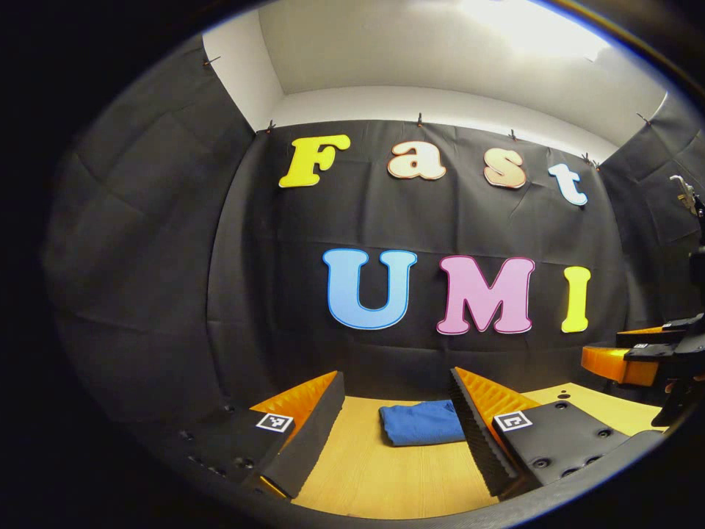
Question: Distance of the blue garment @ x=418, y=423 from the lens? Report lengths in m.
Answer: 0.576 m

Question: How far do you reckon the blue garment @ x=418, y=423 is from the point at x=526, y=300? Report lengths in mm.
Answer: 742 mm

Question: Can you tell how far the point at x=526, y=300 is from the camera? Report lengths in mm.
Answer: 817 mm

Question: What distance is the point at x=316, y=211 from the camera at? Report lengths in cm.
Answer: 103.9 cm

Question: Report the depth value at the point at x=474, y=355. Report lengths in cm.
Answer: 82.7 cm

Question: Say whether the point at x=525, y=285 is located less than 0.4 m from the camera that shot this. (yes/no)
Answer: No

